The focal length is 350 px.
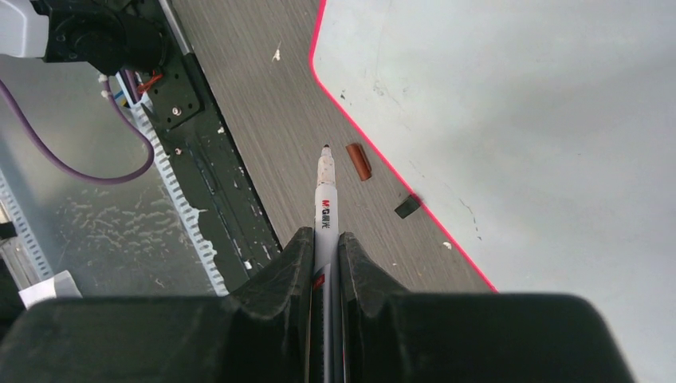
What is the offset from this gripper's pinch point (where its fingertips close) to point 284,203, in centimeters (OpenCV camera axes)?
(-5.8, -0.8, 27.5)

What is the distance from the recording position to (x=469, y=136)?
0.24m

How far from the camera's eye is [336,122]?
0.38m

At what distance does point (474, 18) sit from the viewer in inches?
7.38

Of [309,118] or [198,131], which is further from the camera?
[198,131]

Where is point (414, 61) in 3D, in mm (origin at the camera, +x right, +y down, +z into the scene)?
(56, -94, 240)

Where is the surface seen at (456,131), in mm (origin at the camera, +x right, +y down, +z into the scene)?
(88, -46, 247)

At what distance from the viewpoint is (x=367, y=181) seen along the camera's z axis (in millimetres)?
381

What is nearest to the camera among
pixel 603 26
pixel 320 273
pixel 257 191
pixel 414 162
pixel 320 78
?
pixel 320 273

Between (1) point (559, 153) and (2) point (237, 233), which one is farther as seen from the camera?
(2) point (237, 233)

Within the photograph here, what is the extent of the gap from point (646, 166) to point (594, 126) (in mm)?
29

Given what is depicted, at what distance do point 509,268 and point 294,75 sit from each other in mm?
290

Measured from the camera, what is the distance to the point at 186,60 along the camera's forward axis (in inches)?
16.76

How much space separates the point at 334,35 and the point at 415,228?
0.21m

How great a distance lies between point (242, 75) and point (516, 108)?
312 mm

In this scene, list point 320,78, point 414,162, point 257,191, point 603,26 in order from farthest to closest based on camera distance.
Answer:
point 257,191 → point 320,78 → point 414,162 → point 603,26

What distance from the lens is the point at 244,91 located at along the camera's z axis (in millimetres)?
410

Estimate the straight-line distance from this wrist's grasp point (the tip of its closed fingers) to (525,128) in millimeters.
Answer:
140

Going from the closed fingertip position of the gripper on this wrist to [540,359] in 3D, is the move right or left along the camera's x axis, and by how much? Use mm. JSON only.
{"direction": "right", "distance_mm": 21}

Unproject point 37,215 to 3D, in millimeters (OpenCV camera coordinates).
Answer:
(-515, 33, 593)

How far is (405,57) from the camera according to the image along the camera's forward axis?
0.24m

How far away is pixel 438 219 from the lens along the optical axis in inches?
12.97

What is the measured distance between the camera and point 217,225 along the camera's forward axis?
1.519 ft

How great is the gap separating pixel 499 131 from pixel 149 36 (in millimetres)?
392

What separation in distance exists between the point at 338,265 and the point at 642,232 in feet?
0.58

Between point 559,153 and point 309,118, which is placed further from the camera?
point 309,118

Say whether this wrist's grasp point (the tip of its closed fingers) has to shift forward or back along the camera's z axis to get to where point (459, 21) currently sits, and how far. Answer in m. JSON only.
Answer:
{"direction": "forward", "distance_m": 0.046}
